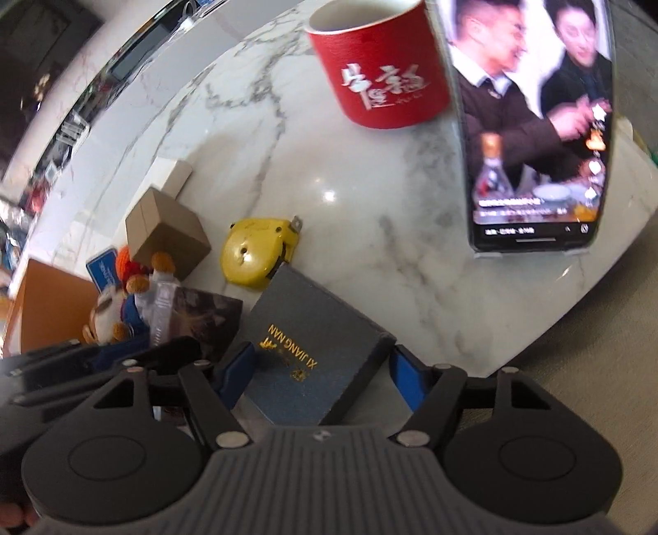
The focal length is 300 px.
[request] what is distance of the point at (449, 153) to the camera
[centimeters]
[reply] 18.7
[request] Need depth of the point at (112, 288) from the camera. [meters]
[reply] 0.234
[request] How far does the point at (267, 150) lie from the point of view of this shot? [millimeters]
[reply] 265
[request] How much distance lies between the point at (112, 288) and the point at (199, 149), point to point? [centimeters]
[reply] 19.0
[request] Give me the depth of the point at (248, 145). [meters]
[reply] 0.280
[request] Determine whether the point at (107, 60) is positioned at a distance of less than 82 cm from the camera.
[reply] No
